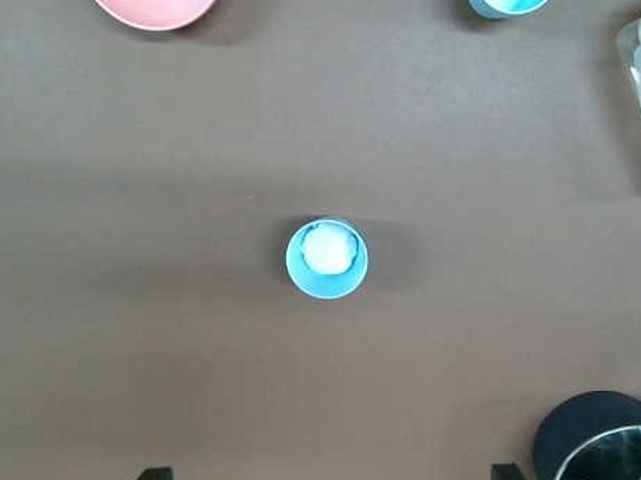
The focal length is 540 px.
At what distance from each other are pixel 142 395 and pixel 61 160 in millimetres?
277

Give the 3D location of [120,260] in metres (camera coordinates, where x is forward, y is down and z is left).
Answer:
(0.608, 0.024, 0.217)

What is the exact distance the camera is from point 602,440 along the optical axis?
56.7cm

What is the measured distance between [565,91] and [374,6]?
0.682ft

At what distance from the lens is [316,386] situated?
0.623 metres

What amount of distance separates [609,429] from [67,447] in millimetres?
627

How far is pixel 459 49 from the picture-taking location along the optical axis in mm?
533

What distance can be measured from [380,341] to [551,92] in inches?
12.62

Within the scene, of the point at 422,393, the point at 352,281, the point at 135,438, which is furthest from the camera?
the point at 135,438

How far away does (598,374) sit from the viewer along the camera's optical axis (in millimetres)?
593

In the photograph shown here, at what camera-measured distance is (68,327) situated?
0.631 m

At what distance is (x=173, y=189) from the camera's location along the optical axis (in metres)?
0.587

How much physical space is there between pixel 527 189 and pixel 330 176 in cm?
20.9

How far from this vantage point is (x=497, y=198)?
0.560 meters

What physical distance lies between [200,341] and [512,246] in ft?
1.196

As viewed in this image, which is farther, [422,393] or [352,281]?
[422,393]

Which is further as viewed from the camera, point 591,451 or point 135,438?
point 135,438

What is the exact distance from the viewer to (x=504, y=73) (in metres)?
0.534

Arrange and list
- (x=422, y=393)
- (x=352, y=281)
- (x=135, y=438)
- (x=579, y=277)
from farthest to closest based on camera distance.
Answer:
(x=135, y=438) > (x=422, y=393) > (x=579, y=277) > (x=352, y=281)

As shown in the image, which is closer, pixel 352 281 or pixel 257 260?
pixel 352 281

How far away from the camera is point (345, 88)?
1.807 ft

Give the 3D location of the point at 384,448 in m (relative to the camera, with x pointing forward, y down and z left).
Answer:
(0.634, 0.253, -0.077)

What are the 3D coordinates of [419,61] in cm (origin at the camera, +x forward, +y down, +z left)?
(53.9, -17.6, -9.9)
